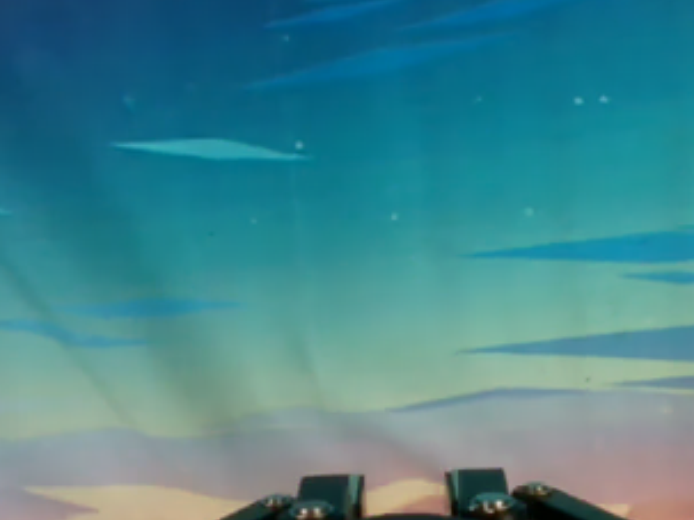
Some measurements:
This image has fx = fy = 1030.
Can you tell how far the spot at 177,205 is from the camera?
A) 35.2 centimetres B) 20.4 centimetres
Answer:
A
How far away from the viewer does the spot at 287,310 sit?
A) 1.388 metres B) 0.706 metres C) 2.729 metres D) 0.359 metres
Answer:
D
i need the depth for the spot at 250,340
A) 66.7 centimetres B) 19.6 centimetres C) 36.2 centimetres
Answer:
C
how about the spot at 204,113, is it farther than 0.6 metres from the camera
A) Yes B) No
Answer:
B
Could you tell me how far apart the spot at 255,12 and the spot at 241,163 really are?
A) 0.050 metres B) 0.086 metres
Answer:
A
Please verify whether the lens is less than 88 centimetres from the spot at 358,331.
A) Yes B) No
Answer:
A
